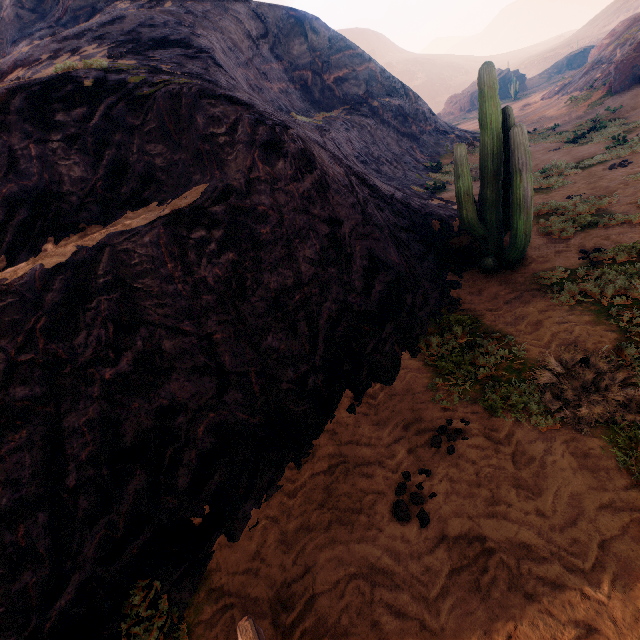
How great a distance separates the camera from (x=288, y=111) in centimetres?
1656

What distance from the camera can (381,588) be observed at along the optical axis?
10.3 ft

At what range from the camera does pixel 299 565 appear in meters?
3.52

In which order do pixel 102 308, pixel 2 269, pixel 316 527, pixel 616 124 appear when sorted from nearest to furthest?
pixel 316 527, pixel 102 308, pixel 2 269, pixel 616 124

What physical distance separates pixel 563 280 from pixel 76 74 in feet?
37.2

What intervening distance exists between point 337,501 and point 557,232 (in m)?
8.59

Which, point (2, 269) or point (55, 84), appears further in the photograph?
point (55, 84)

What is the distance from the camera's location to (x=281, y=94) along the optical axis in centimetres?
1716

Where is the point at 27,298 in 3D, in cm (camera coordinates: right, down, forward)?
(-382, -28, 418)

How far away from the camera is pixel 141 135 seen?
652cm

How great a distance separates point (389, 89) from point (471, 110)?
172 feet

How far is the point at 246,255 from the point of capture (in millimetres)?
5430

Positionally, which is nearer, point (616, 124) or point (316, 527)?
point (316, 527)

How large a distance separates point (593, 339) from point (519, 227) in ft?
9.42

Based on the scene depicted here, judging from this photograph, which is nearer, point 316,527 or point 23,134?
point 316,527

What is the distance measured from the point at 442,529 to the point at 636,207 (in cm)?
983

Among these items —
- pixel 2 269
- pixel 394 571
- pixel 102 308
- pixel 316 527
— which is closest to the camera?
pixel 394 571

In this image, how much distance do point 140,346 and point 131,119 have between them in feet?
16.8

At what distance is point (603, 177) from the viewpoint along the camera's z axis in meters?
10.7

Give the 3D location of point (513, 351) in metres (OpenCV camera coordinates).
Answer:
(3.08, 0.50, 5.09)

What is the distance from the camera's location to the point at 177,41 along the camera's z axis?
11922 mm

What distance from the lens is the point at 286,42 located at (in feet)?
63.9

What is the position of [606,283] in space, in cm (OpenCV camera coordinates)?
(539, -69, 602)
